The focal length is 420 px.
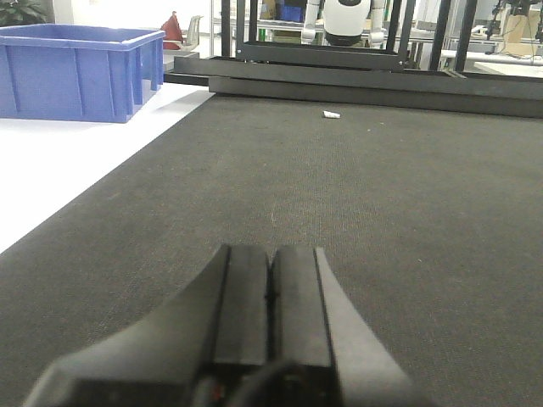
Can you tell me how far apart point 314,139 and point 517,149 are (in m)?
0.355

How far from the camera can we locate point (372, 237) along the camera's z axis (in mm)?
421

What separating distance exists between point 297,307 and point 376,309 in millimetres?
251

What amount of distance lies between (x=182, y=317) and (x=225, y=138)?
68.3 centimetres

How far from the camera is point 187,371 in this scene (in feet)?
0.206

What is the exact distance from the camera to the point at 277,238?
40.8 cm

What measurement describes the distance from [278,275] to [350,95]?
41.52 inches

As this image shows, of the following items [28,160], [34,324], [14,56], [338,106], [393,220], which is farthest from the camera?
[338,106]

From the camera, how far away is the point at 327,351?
0.075m

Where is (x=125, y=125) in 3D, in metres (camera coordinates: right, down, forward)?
(-0.271, -0.117, 0.838)

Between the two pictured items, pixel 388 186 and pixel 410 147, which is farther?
pixel 410 147

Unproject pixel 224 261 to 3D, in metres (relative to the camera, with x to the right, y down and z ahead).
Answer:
(-0.009, 0.019, 0.104)

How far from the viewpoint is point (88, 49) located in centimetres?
80.4

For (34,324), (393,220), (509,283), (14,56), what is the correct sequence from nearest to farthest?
1. (34,324)
2. (509,283)
3. (393,220)
4. (14,56)

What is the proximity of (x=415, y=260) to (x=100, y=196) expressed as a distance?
1.157 ft

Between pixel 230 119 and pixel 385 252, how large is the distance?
0.571 m

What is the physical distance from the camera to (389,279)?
354 millimetres

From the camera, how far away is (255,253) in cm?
10.8

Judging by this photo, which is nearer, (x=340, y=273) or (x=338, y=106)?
(x=340, y=273)

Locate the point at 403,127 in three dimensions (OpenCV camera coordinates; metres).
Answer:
(0.293, -0.118, 0.869)

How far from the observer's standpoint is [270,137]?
764mm

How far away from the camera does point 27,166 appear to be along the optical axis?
0.607 metres
